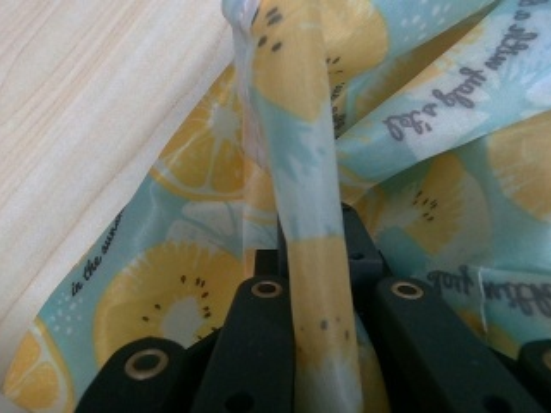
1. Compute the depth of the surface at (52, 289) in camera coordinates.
4.9 in
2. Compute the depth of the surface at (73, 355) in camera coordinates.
4.2 in
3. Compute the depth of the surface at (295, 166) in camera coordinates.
2.5 in
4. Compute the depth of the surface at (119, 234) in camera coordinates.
3.9 in
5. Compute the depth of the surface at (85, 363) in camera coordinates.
3.9 in
